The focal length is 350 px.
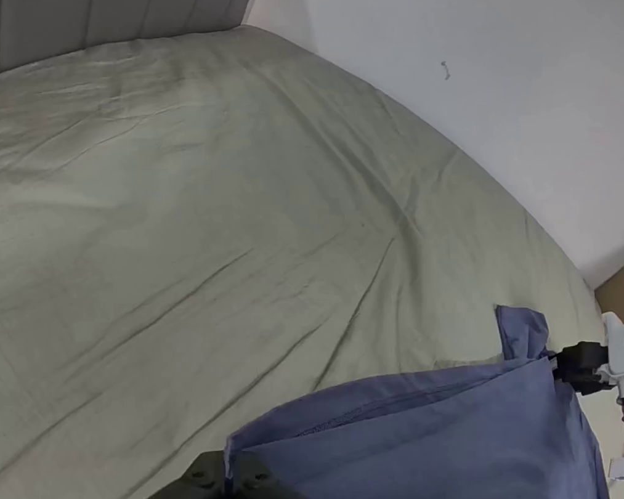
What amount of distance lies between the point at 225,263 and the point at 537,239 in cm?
90.5

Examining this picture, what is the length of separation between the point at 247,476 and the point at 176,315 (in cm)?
15.9

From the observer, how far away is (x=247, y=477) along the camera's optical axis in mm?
77

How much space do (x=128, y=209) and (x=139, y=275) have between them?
0.068 m

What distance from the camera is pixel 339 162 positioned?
48.1cm

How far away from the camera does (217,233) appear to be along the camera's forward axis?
286 millimetres

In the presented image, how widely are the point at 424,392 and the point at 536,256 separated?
66.6 cm

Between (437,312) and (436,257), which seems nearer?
(437,312)

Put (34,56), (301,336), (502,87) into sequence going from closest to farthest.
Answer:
1. (301,336)
2. (34,56)
3. (502,87)

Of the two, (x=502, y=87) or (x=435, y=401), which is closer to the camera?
(x=435, y=401)

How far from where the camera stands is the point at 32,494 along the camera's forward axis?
0.334 ft

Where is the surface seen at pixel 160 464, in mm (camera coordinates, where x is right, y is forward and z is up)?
(-77, 149, -114)

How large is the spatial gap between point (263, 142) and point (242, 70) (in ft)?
0.853

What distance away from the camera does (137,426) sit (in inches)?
6.18

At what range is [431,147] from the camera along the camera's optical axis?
79.7 centimetres

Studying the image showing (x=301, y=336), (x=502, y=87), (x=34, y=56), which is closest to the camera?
(x=301, y=336)

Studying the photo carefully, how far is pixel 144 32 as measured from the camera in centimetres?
55.6

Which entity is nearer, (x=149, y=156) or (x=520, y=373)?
(x=149, y=156)

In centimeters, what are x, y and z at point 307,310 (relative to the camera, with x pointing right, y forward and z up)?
(-0.3, 27.7, -4.9)

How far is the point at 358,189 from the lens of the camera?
1.491 ft

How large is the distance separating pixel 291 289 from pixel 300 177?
0.167 m

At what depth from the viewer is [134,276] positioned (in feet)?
0.723

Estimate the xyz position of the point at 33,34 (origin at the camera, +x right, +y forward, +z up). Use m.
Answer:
(-0.358, 0.329, 0.330)
